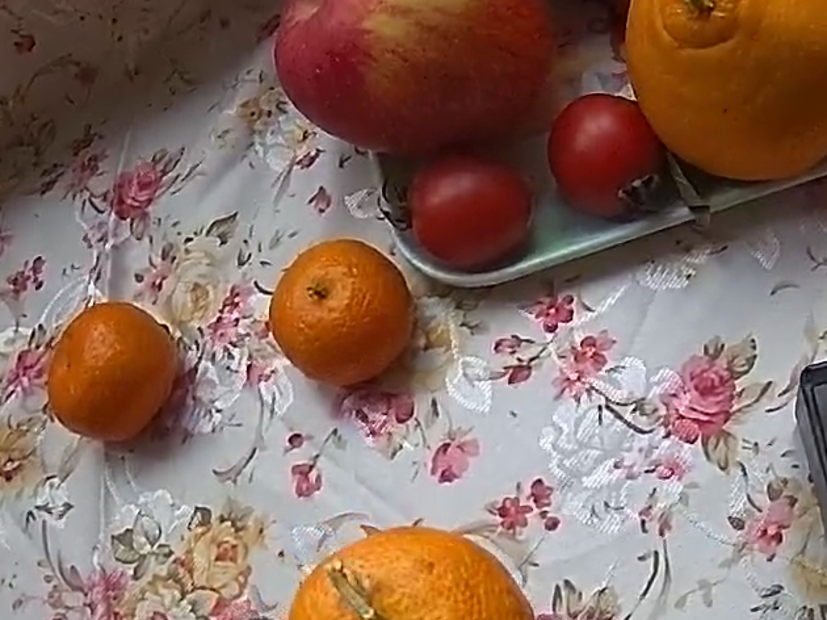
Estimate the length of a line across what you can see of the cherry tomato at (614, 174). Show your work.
Real span: about 3.6 cm
Edge pixels: (571, 102), (638, 214)
Apparent span = sqrt((638 - 571)^2 + (214 - 102)^2) = 131 px
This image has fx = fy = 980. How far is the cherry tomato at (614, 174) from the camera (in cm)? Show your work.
Distance from the camera = focal length * real span / apparent span = 980 * 3.6 / 131 = 26.9 cm
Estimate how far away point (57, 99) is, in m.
0.357
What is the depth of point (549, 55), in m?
0.261
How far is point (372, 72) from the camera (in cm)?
24.1
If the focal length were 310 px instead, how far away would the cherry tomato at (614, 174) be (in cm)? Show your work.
Distance from the camera = focal length * real span / apparent span = 310 * 3.6 / 131 = 8.5 cm
